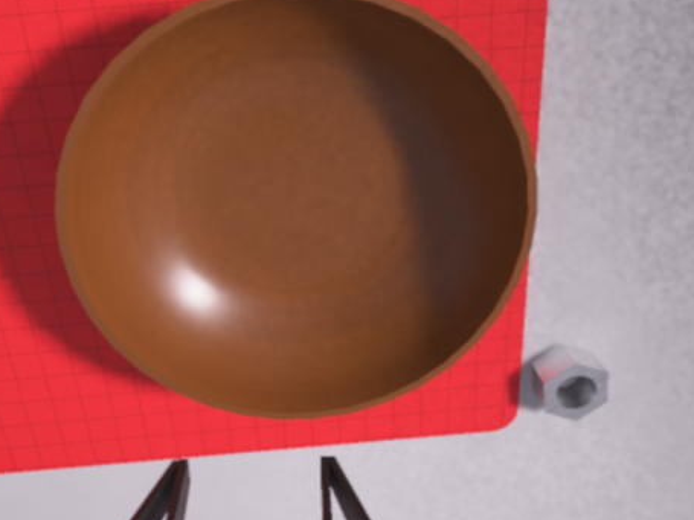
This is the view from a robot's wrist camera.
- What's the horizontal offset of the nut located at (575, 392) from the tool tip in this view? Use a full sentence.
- Lining my fingers up with the nut located at (575, 392) takes a sideways move of 125mm to the right.
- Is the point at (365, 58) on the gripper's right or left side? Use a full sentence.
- In this image, the point at (365, 58) sits on the gripper's right.
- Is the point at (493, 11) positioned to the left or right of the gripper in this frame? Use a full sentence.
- The lateral correction needed for the point at (493, 11) is to the right.
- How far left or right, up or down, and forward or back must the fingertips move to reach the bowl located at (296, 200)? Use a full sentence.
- The gripper-frame move from the fingertips to the bowl located at (296, 200) is 9mm to the right, 7mm up and 117mm forward.
